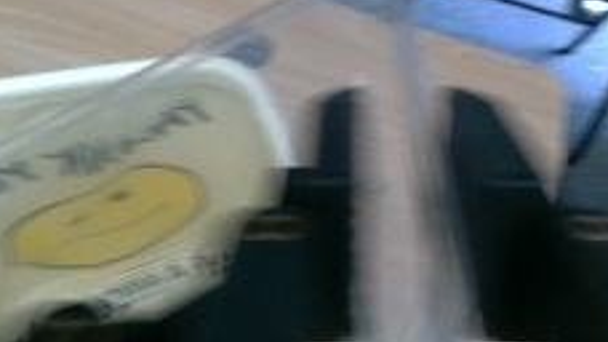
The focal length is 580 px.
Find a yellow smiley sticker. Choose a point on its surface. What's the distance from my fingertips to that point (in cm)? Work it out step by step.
Where the fingertips would meet: pixel (388, 156), depth ≈ 11.2 cm
Yellow smiley sticker: pixel (108, 217), depth ≈ 27.2 cm
Forward = object depth - fingertip depth = 27.2 - 11.2 = 16.0 cm
Right of the fingertips ≈ -11.9 cm
Down from the fingertips ≈ 4.1 cm
Total distance = √(forward² + right² + down²) = √(16.0² + (-11.9)² + 4.1²) = 20.4 cm
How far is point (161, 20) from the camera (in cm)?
45.0
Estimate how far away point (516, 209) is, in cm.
7.7
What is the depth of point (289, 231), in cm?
7.3
